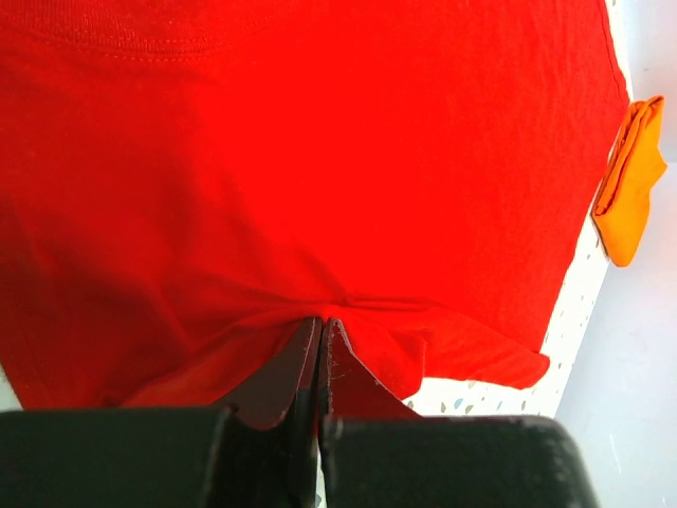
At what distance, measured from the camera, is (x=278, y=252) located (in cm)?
20.3

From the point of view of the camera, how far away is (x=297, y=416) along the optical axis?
0.233 feet

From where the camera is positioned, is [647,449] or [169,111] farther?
[647,449]

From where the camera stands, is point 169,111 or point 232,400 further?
point 169,111

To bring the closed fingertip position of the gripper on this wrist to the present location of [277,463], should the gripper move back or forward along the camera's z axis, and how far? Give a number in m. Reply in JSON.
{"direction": "back", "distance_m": 0.099}

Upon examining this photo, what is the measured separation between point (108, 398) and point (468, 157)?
271mm

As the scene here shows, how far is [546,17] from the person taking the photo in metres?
0.35

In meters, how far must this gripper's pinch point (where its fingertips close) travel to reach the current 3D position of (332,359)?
0.05

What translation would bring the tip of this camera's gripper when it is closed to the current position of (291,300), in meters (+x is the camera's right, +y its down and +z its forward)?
(-0.020, -0.002, 0.068)

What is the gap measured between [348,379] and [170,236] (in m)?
0.11

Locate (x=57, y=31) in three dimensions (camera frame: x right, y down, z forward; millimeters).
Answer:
(-86, -68, 122)

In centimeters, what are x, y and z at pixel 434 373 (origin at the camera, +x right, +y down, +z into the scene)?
(7.5, 9.7, 34.6)

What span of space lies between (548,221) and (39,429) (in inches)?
19.58

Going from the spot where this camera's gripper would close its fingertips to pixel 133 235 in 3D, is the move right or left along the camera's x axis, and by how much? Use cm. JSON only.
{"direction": "left", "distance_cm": 7.1}

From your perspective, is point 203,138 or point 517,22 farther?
point 517,22

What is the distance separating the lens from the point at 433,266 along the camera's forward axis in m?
0.31

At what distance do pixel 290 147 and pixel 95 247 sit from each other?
93 mm

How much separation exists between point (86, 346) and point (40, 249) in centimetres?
4.0

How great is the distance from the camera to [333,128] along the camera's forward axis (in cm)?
21.1

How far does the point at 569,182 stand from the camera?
479mm

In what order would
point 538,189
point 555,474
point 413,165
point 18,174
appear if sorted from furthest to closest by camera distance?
point 538,189 > point 413,165 > point 18,174 > point 555,474

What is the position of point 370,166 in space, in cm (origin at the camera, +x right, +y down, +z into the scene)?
(1.5, -5.2, 23.7)

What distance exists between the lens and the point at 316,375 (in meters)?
0.09

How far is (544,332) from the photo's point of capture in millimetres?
544

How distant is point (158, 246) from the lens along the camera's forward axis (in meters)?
0.16

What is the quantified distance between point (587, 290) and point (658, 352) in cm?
17.2

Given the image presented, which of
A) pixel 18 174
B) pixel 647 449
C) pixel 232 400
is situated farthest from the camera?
pixel 647 449
